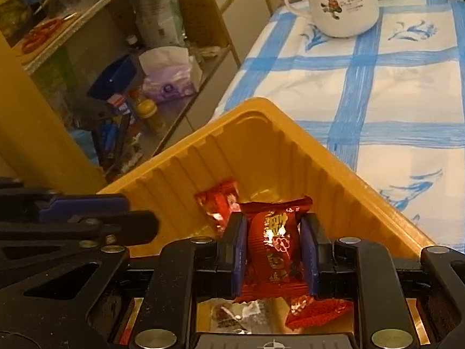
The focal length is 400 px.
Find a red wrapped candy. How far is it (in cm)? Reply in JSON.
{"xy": [275, 249], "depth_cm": 13.0}
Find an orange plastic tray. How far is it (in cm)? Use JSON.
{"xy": [275, 131], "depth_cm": 28.4}
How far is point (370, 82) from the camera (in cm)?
39.1
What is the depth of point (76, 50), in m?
1.079
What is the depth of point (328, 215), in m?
0.256
